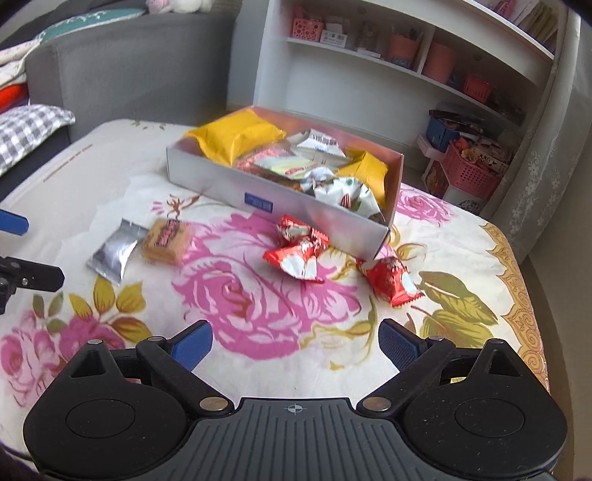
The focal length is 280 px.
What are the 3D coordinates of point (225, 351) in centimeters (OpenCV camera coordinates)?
(-4.9, 7.7, 17.7)

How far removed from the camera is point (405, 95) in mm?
999

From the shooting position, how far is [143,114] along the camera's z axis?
0.63m

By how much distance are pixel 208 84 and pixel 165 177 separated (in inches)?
30.98

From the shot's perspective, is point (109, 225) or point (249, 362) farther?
point (109, 225)

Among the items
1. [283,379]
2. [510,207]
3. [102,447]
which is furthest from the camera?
[510,207]

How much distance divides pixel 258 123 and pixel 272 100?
73.1cm

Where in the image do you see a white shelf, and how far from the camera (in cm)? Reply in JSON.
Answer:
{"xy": [350, 52], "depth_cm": 79.3}

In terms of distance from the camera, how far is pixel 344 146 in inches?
15.70

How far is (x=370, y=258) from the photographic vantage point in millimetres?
259

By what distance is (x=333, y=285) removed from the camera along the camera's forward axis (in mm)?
237

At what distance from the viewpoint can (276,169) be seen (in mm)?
271

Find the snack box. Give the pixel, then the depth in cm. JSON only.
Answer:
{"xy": [281, 201], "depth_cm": 25.9}

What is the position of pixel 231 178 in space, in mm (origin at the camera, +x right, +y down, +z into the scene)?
(-63, -61, 265)

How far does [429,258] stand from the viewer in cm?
28.4

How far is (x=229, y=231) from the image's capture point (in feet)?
0.86

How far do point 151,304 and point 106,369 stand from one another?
0.476 feet

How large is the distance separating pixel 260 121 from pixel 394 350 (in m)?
0.29

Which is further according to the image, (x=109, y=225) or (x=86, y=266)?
(x=109, y=225)
